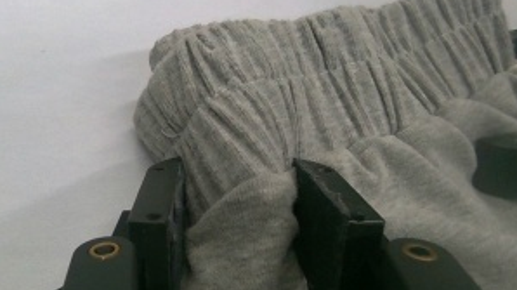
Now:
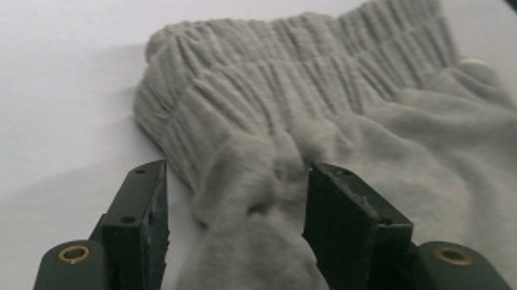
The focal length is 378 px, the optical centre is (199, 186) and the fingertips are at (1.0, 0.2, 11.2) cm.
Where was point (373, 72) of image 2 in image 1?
[417, 77]
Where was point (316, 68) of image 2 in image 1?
[346, 77]
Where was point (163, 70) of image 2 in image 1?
[171, 82]
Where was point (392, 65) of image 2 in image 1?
[440, 68]
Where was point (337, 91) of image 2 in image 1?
[371, 103]
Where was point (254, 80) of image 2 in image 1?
[274, 103]
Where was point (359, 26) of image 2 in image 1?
[402, 22]
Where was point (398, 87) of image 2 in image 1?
[444, 96]
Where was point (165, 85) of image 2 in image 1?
[172, 101]
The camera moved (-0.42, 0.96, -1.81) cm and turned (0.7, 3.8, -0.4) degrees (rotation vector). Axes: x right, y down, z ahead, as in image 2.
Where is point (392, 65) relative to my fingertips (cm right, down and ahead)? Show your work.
In image 1: (440, 68)
Lens distortion: small
With the camera's turn undone = (440, 68) rotated by (-0.7, -3.8, 0.4) degrees = (406, 79)
Shift in x = 406 − 392 = 14 px
Pixels from centre = 406 − 199 = 207 px
Depth = (focal length × move right − pixels from centre × move ahead) / shift = (378 × (-0.42) − 207 × (-1.81)) / 14 = (-158.76 − (-374.67)) / 14 = 215.91 / 14 = 15.4 cm
Right of the camera = (x − centre x) × depth / focal length = (392 − 199) × 15.4 / 378 = 7.9 cm
Down from the camera = (y − centre y) × depth / focal length = (65 − 186) × 15.4 / 378 = -4.9 cm
From the fingertips = (right, down, depth) − fingertips = (7.9, -4.9, 15.4) − (1.0, 0.2, 11.2) = (6.9, -5.1, 4.2) cm
Between the fingers? no
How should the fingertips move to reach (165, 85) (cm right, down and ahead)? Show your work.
In image 1: (172, 101)
Lens distortion: small
With the camera's turn undone = (172, 101) rotated by (-0.7, -3.8, 0.4) degrees = (147, 105)
Shift in y = 105 − 85 = 20 px
Pixels from centre = 105 − 186 = -81 px
Depth = (focal length × move down − pixels from centre × move ahead) / shift = (378 × 0.96 − (-81) × (-1.81)) / 20 = (362.88 − 146.61) / 20 = 216.27 / 20 = 10.8 cm
Right of the camera = (x − centre x) × depth / focal length = (165 − 199) × 10.8 / 378 = -1.0 cm
Down from the camera = (y − centre y) × depth / focal length = (85 − 186) × 10.8 / 378 = -2.9 cm
From the fingertips = (right, down, depth) − fingertips = (-1.0, -2.9, 10.8) − (1.0, 0.2, 11.2) = (-2.0, -3.1, -0.4) cm
Between the fingers? no
